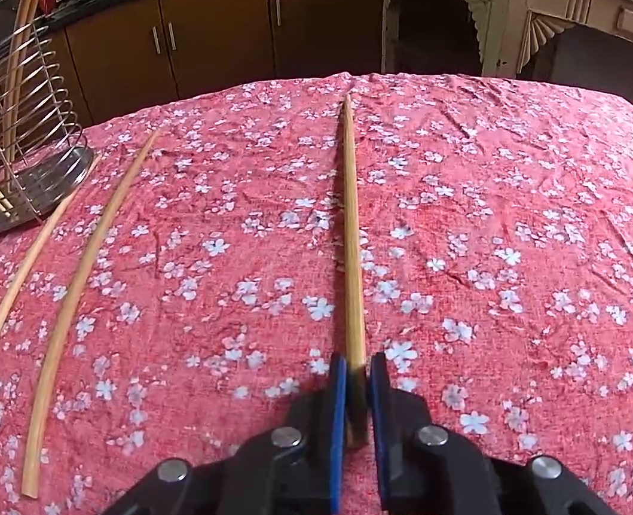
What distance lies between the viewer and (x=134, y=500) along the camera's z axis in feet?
0.184

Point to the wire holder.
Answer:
(5, 145)

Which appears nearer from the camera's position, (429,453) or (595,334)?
(429,453)

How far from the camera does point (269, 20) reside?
1081 mm

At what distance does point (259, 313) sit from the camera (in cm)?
14.7

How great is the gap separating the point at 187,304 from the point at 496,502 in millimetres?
137

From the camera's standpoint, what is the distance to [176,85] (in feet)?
3.889

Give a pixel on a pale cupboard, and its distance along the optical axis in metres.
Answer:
[538,6], 0.443 metres

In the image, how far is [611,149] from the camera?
24.1cm

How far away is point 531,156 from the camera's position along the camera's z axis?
0.739 feet

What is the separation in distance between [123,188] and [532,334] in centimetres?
24.2

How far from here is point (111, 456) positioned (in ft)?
0.349

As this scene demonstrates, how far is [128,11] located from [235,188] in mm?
1242

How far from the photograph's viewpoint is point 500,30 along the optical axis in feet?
1.621

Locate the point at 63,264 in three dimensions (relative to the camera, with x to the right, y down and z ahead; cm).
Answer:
(-14.9, 0.2, 17.7)

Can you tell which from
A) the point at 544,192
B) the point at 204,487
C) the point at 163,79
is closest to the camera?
the point at 204,487

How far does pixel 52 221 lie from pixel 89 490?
0.575 feet

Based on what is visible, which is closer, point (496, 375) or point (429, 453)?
point (429, 453)

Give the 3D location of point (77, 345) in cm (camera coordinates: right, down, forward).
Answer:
(-11.2, 3.8, 14.0)
